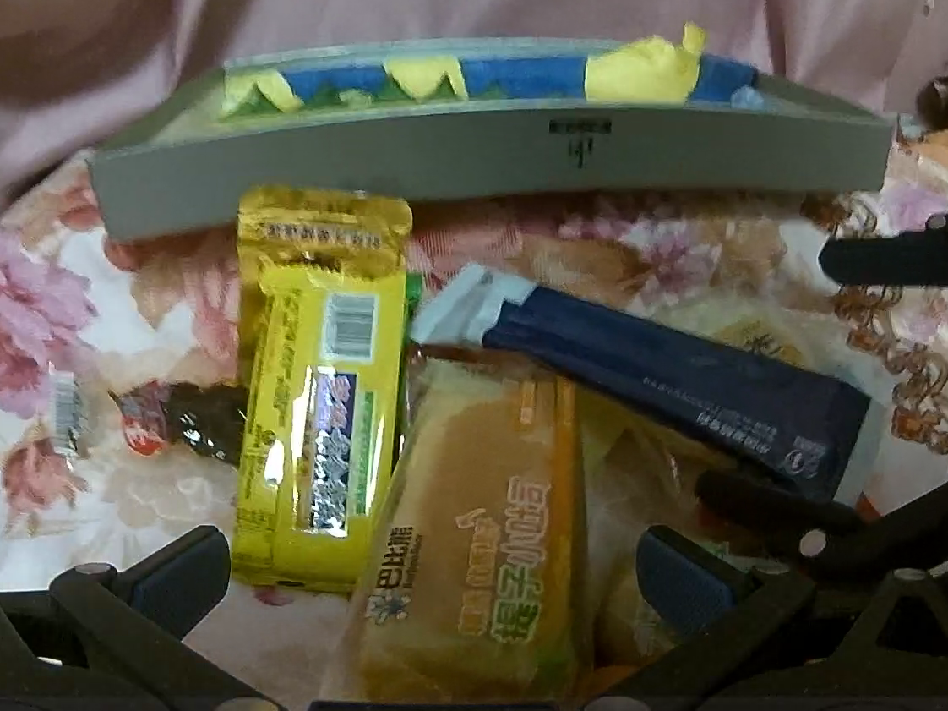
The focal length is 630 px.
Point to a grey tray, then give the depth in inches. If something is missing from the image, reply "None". (342, 183), 8.3 in
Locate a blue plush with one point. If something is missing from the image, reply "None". None
